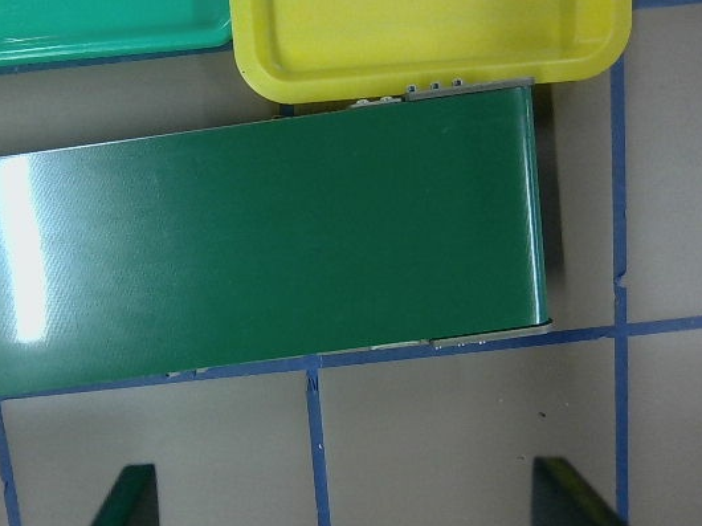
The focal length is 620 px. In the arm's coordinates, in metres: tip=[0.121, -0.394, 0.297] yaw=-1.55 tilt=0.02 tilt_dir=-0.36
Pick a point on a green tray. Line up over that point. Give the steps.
Green tray: at (376, 225)
Going straight down, the gripper lands at: (312, 311)
Gap right in the image ≈ 0.041 m
Gap up in the image ≈ 0.054 m
Image right, in the arm's axes = (cos(yaw), sin(yaw)) = (cos(-1.55), sin(-1.55)) = (0.021, -1.000)
Image up, in the arm's axes = (-sin(yaw), cos(yaw)) = (1.000, 0.021)
Move = gap right * image right + gap up * image up = 0.041 * (0.021, -1.000) + 0.054 * (1.000, 0.021) = (0.055, -0.040) m
Goal = tip + move = (0.121, -0.394) + (0.055, -0.040) = (0.176, -0.434) m
Length of the move = sqrt(0.055^2 + (-0.040)^2) = 0.068 m
Lined up before moving (within 0.02 m)? 0.068 >= 0.02, so no
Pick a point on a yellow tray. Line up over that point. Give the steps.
Yellow tray: at (341, 15)
Going straight down, the gripper lands at: (312, 311)
Gap right in the image ≈ 0.026 m
Gap up in the image ≈ 0.199 m
Image right, in the arm's axes = (cos(yaw), sin(yaw)) = (cos(-1.55), sin(-1.55)) = (0.021, -1.000)
Image up, in the arm's axes = (-sin(yaw), cos(yaw)) = (1.000, 0.021)
Move = gap right * image right + gap up * image up = 0.026 * (0.021, -1.000) + 0.199 * (1.000, 0.021) = (0.200, -0.022) m
Goal = tip + move = (0.121, -0.394) + (0.200, -0.022) = (0.321, -0.416) m
Length of the move = sqrt(0.200^2 + (-0.022)^2) = 0.201 m
Lined up before moving (within 0.02 m)? 0.201 >= 0.02, so no
